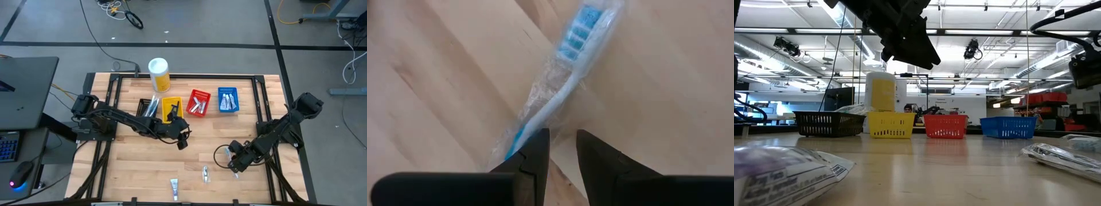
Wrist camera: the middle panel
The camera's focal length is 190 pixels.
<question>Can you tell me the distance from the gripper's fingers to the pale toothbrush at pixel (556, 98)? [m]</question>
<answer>around 0.024m</answer>
